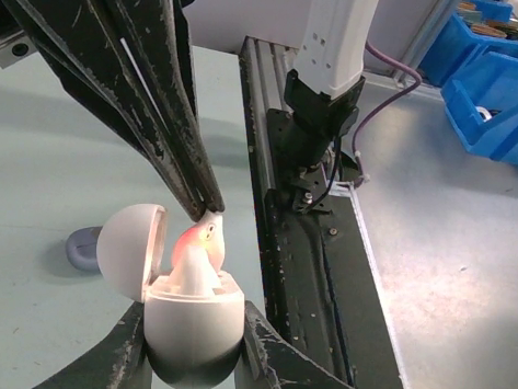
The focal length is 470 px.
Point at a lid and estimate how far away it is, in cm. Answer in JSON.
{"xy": [129, 246], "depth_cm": 11.8}
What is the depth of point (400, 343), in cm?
51.9
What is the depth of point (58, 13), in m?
0.12
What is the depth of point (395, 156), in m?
0.73
